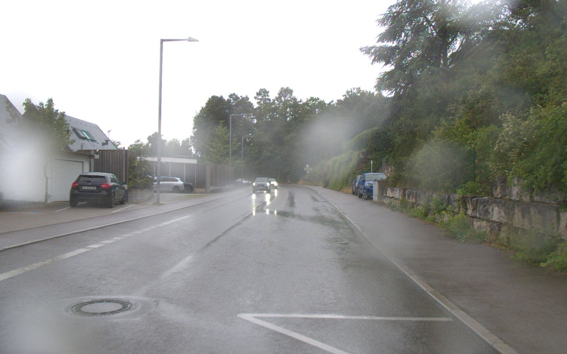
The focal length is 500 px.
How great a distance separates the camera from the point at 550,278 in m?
7.44

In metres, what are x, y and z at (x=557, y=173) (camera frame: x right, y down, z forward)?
(4.64, -0.06, 8.51)

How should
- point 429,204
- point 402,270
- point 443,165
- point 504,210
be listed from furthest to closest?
point 429,204 > point 443,165 > point 504,210 > point 402,270

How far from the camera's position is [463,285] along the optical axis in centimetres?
719

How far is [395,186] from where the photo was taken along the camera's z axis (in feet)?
87.3

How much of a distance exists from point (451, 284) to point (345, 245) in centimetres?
479

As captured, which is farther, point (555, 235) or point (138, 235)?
point (138, 235)

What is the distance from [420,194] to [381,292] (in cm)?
1259

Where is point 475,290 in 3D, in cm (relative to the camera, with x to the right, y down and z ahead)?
(261, 147, 685)

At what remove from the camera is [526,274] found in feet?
25.7

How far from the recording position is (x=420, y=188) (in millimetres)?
20998

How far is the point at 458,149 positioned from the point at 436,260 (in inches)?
287

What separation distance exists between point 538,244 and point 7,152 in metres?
22.7

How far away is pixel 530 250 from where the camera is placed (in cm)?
823

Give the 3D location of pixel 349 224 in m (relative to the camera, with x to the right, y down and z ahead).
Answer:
(2.26, 1.56, 17.16)

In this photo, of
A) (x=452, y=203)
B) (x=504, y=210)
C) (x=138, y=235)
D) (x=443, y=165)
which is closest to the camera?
(x=504, y=210)

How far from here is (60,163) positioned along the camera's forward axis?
77.2 ft

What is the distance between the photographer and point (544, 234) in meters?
9.04

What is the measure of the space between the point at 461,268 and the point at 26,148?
19.2 metres

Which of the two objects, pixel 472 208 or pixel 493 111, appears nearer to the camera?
pixel 472 208

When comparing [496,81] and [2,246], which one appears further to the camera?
[496,81]

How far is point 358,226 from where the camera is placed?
53.3ft

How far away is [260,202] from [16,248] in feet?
137
